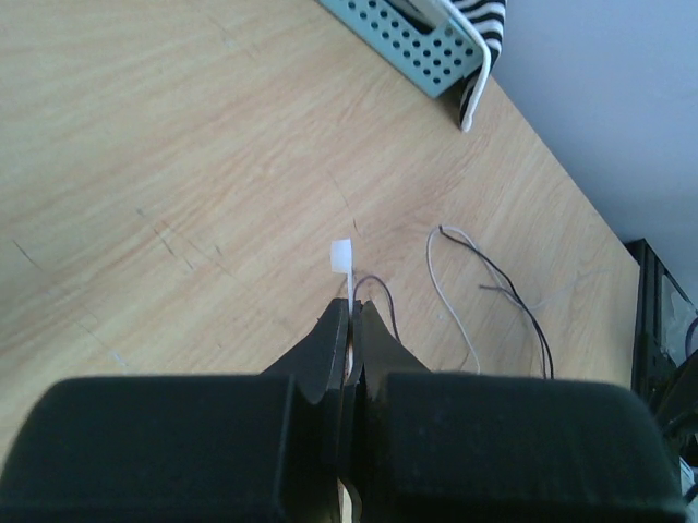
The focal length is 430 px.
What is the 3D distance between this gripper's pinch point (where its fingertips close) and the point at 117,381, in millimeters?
116

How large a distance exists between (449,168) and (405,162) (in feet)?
0.222

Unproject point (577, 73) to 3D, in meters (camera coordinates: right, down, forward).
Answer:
(0.333, -0.275, 0.616)

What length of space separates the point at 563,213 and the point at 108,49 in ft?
1.781

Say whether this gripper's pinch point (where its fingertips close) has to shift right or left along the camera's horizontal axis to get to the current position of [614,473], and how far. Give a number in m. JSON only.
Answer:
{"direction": "right", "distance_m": 0.025}

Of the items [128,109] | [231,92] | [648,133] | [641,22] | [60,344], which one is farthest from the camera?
[648,133]

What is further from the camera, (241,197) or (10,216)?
(241,197)

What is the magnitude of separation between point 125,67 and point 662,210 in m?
0.758

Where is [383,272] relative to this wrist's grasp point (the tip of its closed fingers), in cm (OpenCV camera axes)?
(3.3, -1.0, 19.1)

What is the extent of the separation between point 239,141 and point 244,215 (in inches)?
2.35

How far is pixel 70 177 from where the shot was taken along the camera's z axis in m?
0.231

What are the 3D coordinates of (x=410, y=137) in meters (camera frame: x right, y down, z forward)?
(0.062, -0.126, 0.432)

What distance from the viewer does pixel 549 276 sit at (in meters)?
0.489

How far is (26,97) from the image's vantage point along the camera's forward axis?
233 millimetres

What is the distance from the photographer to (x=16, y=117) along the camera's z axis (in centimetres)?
22.7

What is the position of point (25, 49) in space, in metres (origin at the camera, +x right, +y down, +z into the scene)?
(-0.185, -0.122, 0.242)

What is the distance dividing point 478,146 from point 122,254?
1.350 feet

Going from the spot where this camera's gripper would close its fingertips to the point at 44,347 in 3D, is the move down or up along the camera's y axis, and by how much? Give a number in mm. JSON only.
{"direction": "down", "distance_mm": 22}

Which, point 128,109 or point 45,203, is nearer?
point 45,203

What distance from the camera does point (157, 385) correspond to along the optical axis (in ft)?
0.112

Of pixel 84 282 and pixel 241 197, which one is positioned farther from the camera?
pixel 241 197

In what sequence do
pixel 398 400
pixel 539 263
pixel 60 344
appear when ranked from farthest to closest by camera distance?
pixel 539 263
pixel 60 344
pixel 398 400

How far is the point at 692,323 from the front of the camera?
67.3 centimetres

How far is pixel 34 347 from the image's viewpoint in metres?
0.195

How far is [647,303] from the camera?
2.041 feet

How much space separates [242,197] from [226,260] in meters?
0.050

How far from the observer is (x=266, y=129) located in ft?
1.070
